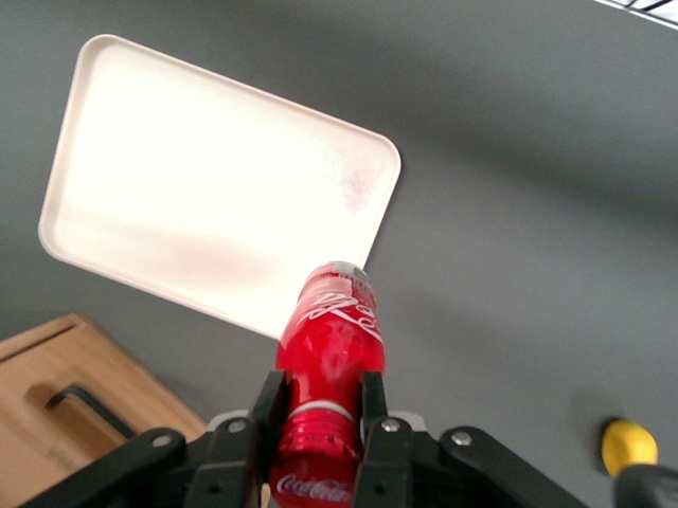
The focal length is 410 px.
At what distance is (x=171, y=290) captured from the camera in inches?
19.82

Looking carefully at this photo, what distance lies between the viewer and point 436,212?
48.0 centimetres

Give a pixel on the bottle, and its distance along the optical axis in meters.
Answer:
(332, 356), 0.159 meters

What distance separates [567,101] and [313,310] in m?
0.425

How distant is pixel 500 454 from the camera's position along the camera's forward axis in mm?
95

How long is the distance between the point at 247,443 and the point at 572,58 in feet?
1.695

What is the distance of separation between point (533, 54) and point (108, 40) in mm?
476

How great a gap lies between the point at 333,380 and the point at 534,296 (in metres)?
0.420

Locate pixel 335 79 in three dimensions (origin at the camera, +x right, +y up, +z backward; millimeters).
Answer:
(-10, 197, -458)

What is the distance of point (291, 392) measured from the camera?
146 millimetres

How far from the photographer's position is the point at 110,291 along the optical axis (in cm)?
50.8

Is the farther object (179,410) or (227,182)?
(179,410)

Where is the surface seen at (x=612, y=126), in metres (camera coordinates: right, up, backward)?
(0.305, 0.146, -0.459)

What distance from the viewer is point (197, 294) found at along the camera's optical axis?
0.503 metres

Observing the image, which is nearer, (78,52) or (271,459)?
(271,459)

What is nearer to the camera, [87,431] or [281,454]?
[281,454]

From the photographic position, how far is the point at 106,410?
432 millimetres

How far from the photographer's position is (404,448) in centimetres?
9.8
